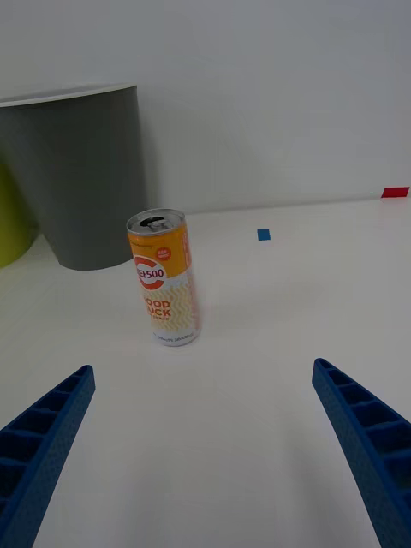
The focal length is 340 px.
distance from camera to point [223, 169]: 59 cm
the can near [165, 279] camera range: 30 cm
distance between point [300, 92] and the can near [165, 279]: 41 cm
